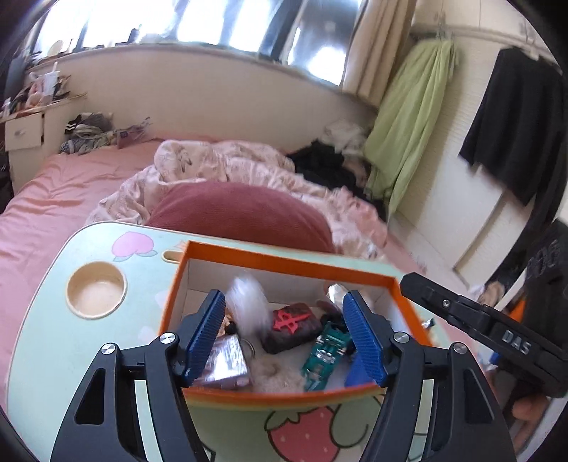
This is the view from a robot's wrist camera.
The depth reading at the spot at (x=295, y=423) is 13.5 centimetres.
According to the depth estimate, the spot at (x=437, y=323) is 29.2 centimetres from the camera.
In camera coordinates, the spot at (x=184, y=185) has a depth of 37.1 centimetres.
